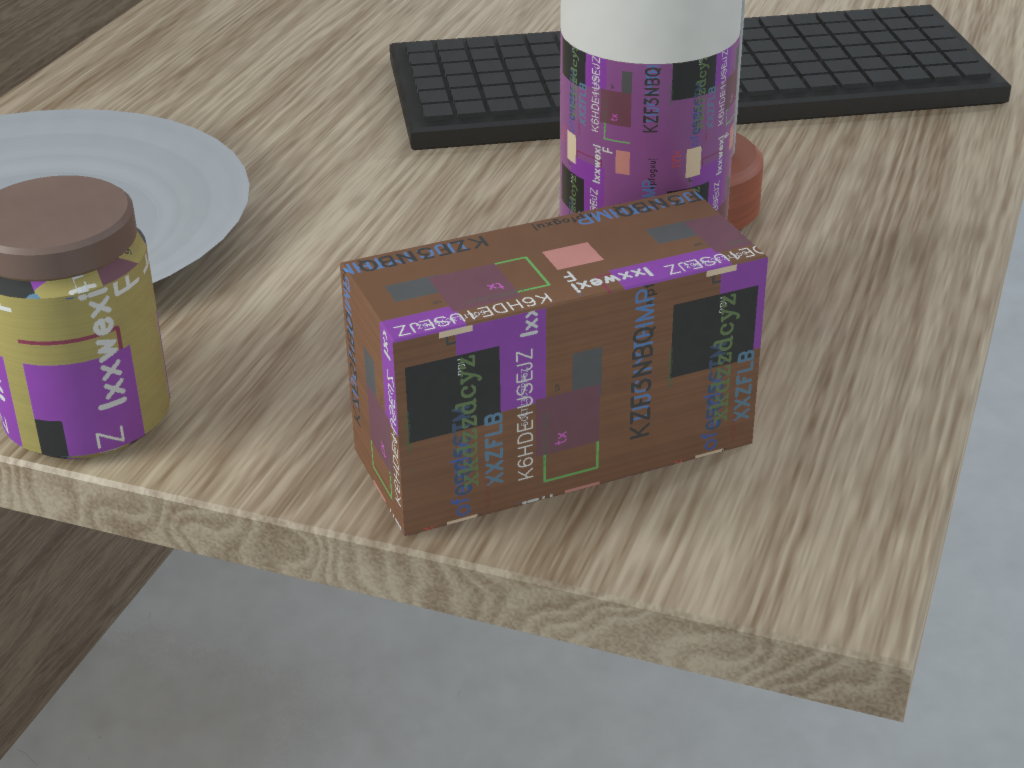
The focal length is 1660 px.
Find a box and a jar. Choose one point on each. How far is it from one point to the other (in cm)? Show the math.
Box: at (552, 356), depth ~ 64.0 cm
Jar: at (77, 320), depth ~ 66.3 cm
Gap in the image plane ~ 19.0 cm
Depth gap = 66.3 - 64.0 = 2.3 cm
Distance = sqrt(gap in the image plane**2 + depth gap**2) = sqrt(19.0**2 + 2.3**2) = 19.1 cm
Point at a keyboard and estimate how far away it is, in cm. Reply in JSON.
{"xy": [773, 83], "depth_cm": 98.1}
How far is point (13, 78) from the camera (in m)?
1.29
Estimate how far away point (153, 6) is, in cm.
113.8
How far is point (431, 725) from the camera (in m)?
1.48
